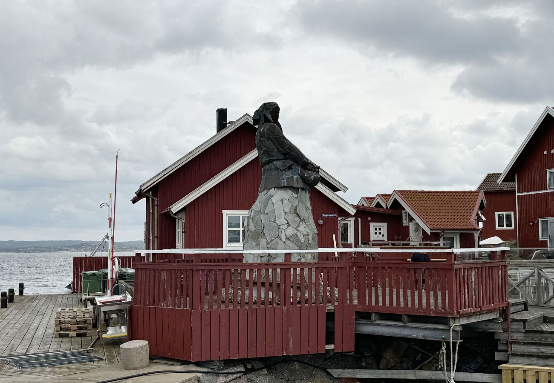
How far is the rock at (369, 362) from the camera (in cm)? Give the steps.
Endpoints: (360, 364), (378, 364)
True span: about 34.1 cm
Apparent span = 378 - 360 = 18 px
Focal length: about 590 px
Distance from the camera = focal length * true span / apparent span = 590 * 34.1 / 18 = 1117.7 cm
